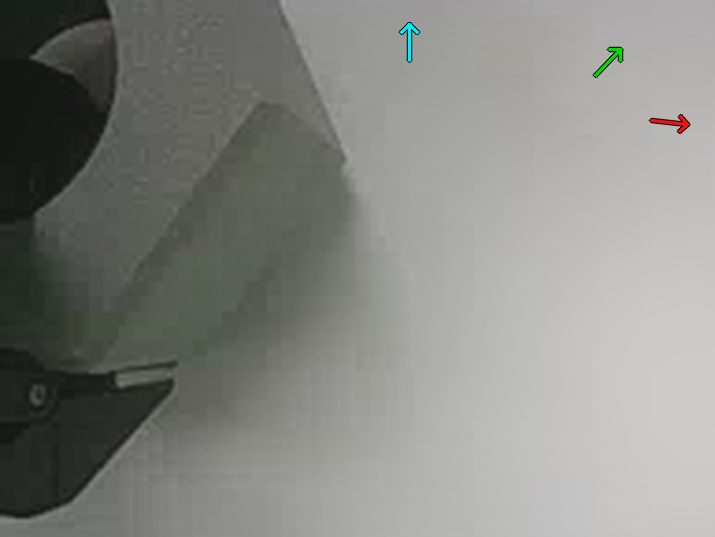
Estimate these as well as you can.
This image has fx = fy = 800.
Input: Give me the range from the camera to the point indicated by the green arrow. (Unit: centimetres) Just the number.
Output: 19.1
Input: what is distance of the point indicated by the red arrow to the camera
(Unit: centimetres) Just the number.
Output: 18.4
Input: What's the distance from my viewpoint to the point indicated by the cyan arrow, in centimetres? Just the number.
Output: 20.2
